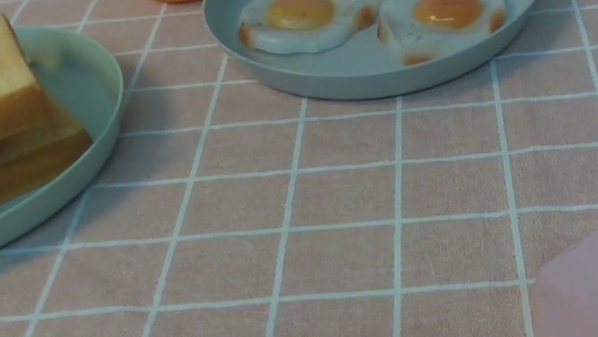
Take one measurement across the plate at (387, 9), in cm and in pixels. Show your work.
Physical size ~ 18.1 cm
Edge pixels: (203, 9), (529, 9)
Apparent size = 529 - 203 = 326 px
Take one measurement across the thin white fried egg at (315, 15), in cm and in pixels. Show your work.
Physical size ~ 7.8 cm
Edge pixels: (239, 20), (376, 12)
Apparent size = sqrt((376 - 239)**2 + (20 - 12)**2) = 137 px
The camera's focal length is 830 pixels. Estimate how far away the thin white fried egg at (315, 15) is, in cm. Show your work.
Distance = focal length * physical size / apparent size = 830 * 7.8 / 137 = 47.3 cm
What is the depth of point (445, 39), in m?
0.434
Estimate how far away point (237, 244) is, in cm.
35.2
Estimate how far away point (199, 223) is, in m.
0.364
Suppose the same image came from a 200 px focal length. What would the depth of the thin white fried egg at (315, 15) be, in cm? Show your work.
Distance = focal length * physical size / apparent size = 200 * 7.8 / 137 = 11.4 cm
